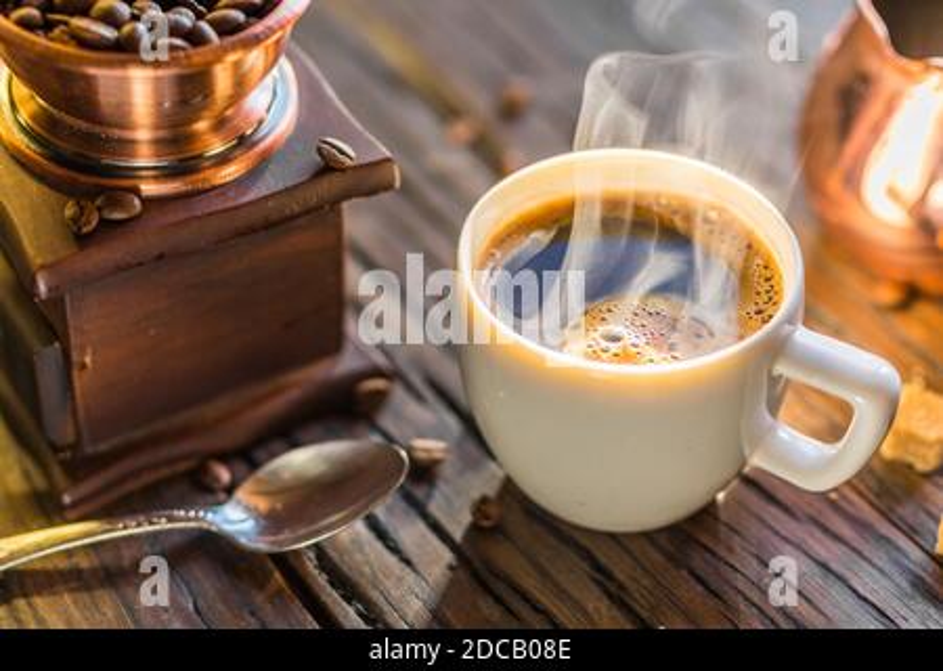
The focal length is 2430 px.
> Depth to the mug handle at <839, 382>, please.
21.6 in
> Checking: how far is the white ceramic mug from my camera right now?
21.5 in
> Tell me how far it is between the mug handle at <839, 382> and the white ceramic mug at <669, 405>.
1.5 in
> In this picture, how far from the camera is pixel <705, 181>?
23.2 in
> If I'm looking through this camera, how far away is the spoon bowl at <311, 495>?
23.2 in
